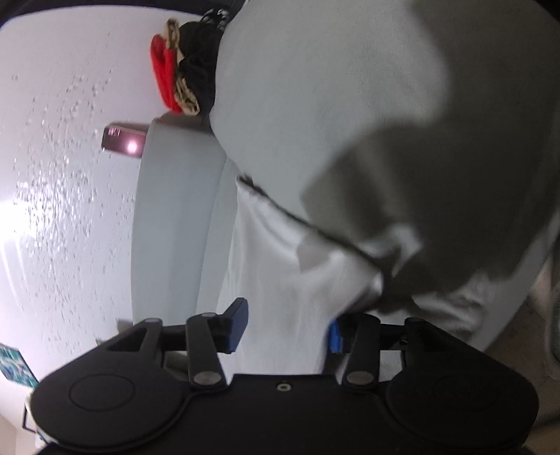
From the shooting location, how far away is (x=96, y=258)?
792 millimetres

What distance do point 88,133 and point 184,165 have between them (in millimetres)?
380

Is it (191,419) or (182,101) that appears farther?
(182,101)

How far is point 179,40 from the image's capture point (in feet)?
1.194

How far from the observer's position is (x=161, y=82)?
0.445m

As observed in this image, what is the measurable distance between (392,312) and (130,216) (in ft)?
2.871

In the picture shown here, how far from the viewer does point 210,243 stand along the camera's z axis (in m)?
0.643

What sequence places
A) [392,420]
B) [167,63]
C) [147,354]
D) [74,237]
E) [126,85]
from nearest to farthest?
[392,420], [147,354], [167,63], [126,85], [74,237]

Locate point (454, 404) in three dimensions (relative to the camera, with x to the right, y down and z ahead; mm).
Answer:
(38, 36, 41)

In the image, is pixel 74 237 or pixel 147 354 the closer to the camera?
pixel 147 354

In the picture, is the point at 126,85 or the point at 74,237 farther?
the point at 74,237

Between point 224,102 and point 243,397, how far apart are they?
0.411 metres

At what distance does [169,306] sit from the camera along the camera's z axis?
806 millimetres

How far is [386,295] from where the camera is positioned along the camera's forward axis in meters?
0.130

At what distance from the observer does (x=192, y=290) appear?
76.4 centimetres

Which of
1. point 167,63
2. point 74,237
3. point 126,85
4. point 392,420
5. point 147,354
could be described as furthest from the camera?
point 74,237

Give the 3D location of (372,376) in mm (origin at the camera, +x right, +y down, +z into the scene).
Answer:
(22, 34, 57)

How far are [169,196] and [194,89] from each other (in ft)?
1.004

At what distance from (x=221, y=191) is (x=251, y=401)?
588 mm

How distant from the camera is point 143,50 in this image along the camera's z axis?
51.1cm

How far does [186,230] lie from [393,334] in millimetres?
678

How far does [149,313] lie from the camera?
836 mm

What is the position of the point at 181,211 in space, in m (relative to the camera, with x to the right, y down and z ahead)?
(-0.282, -0.087, 0.659)
